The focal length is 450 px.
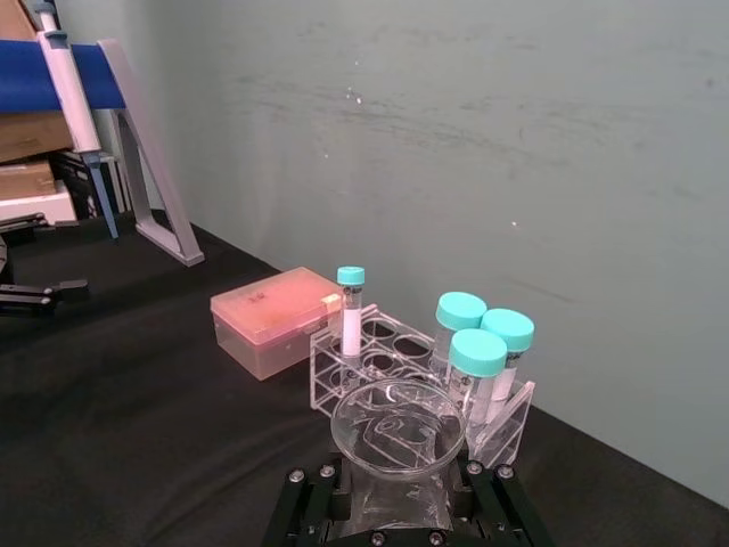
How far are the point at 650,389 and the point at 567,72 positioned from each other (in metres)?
0.43

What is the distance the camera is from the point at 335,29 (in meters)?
0.77

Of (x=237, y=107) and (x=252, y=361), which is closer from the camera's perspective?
(x=252, y=361)

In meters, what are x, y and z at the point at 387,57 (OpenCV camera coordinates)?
(0.039, -0.349, 0.719)

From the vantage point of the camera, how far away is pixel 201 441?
0.35 meters

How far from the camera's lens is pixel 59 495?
307mm

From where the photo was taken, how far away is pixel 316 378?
373 mm

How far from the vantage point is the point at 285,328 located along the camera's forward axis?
0.41 m

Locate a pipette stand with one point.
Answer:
(137, 147)

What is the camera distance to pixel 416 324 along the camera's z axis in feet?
2.84

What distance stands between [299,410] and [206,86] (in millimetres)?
972

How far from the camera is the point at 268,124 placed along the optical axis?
97.9 centimetres

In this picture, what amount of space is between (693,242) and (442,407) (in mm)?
523

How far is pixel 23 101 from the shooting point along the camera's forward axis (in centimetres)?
46.8

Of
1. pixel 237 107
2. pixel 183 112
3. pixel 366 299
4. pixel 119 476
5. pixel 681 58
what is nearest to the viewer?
pixel 119 476

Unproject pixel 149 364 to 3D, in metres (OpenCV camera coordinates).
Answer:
(-0.206, 0.086, 0.429)

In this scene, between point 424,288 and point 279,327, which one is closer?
point 279,327

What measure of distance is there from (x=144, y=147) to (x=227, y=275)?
0.19 metres
